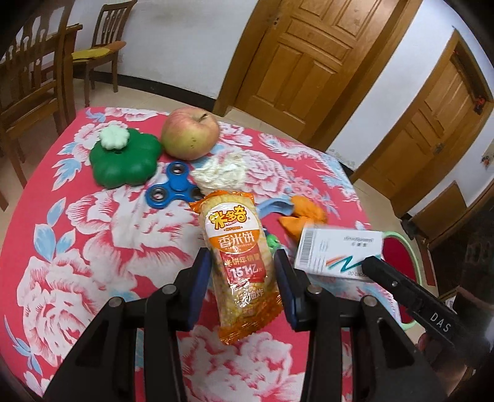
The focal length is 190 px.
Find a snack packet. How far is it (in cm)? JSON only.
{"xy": [239, 263], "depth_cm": 10.8}
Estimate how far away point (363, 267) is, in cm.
14.0
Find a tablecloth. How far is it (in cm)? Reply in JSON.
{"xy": [92, 247], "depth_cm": 13.1}
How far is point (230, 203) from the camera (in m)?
0.127
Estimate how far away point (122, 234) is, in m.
0.152
